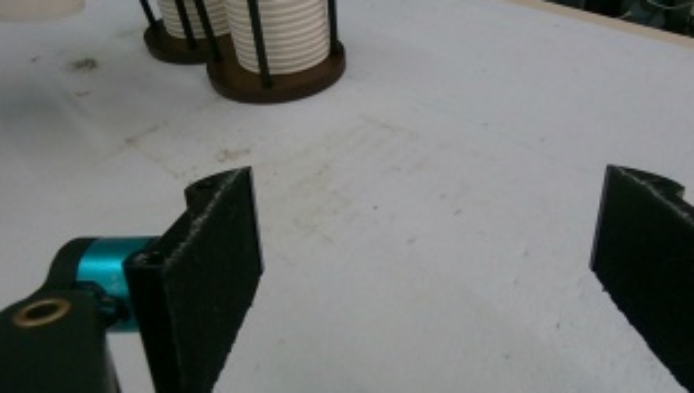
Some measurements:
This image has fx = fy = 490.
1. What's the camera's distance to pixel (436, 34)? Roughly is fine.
Around 432mm.
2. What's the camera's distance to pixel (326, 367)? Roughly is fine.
Around 195mm.
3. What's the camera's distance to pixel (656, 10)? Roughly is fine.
Around 1500mm.
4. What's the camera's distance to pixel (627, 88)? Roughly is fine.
Around 339mm.
